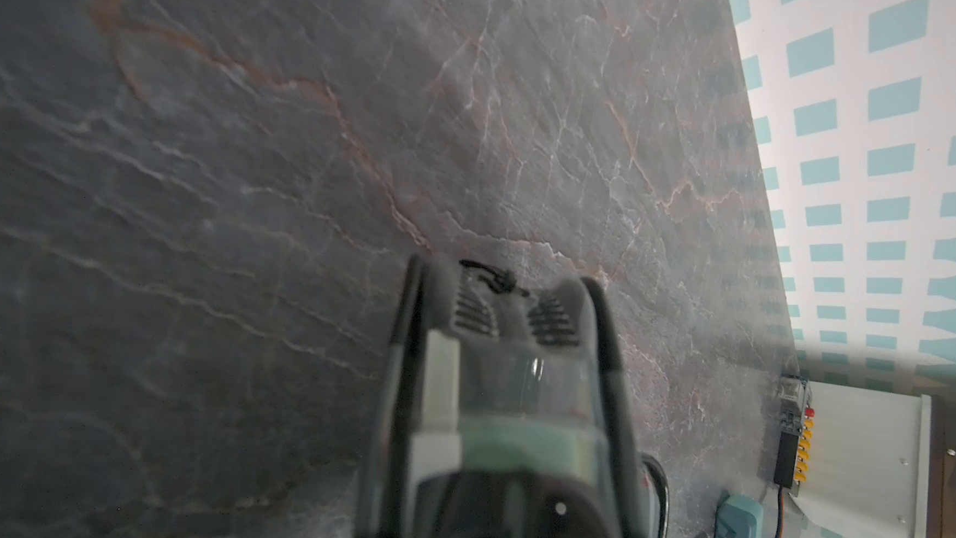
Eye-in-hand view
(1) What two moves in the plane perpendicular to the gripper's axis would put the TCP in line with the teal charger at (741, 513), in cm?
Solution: 20.8 cm right, 21.0 cm down
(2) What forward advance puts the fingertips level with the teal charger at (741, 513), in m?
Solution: roughly 0.135 m
